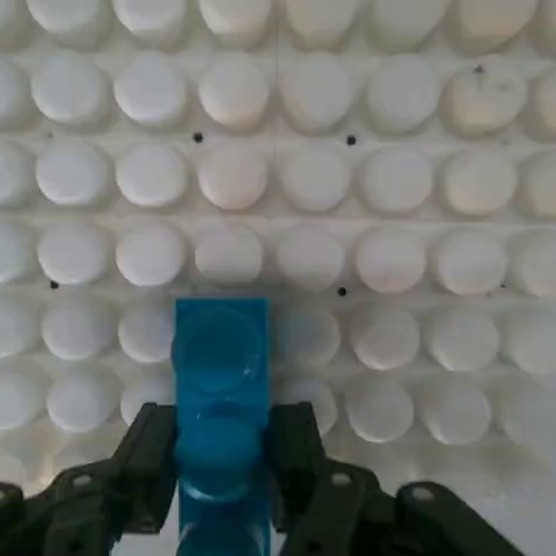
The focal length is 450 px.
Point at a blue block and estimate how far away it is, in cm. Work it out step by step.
Position in the image: (220, 359)
Opposite edges: (176, 426), (266, 426)
Size in the image = 266 − 176 = 90 px
Actual size ≈ 2.6 cm
Depth = focal length × actual size / size in the image = 450 × 2.6 / 90 = 13.0 cm
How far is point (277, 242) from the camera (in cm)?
17.8
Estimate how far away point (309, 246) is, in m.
0.174
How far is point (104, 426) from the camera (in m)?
0.189
